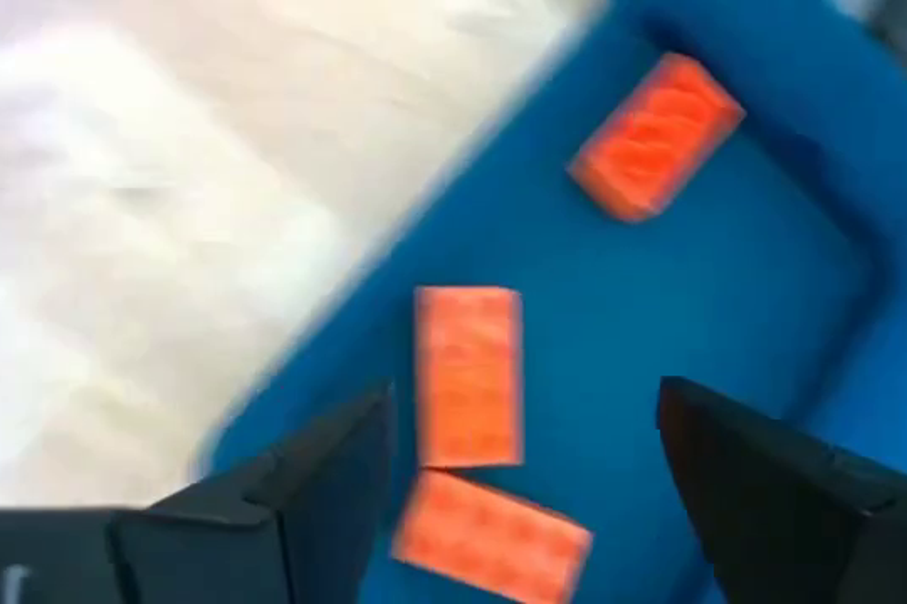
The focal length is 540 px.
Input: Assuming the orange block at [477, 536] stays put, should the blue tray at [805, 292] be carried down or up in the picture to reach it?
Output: down
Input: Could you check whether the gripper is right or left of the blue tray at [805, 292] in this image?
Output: left
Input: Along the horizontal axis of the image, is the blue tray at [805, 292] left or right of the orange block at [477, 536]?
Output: right
